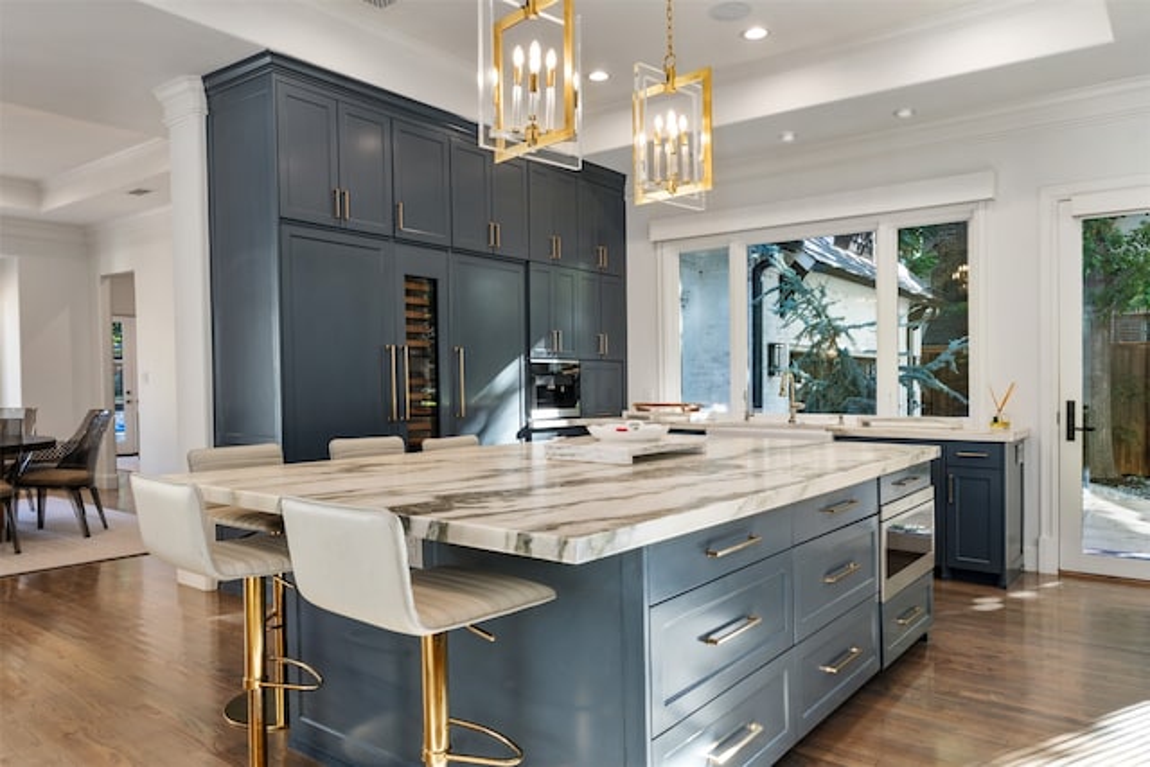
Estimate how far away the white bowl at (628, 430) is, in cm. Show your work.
Endpoints: (588, 430), (668, 430)
Actual size ≈ 30.4 cm
Size in the image = 668 − 588 = 80 px
Focal length ≈ 790 px
Depth = focal length × actual size / size in the image = 790 × 30.4 / 80 = 300.2 cm
